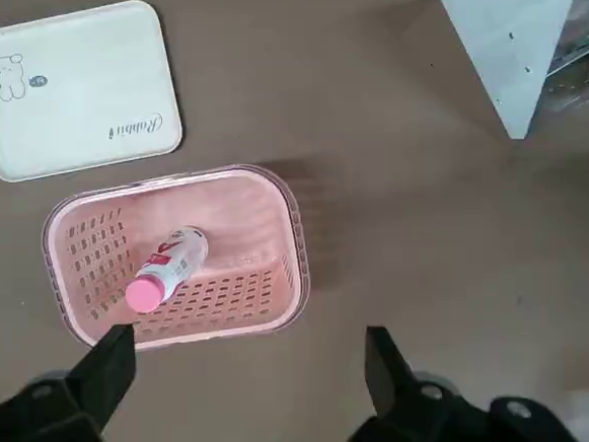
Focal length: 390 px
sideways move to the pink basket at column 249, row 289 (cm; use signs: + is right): -3
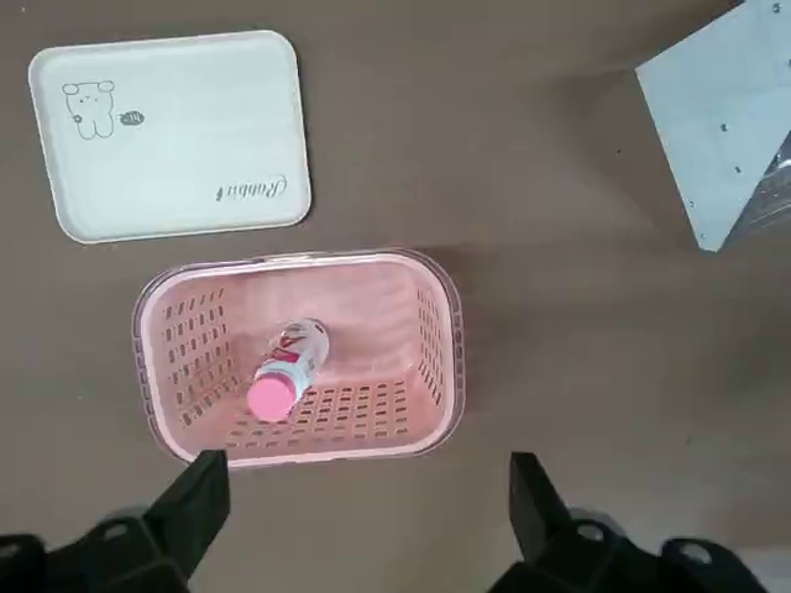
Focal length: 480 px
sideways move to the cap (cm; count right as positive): -10
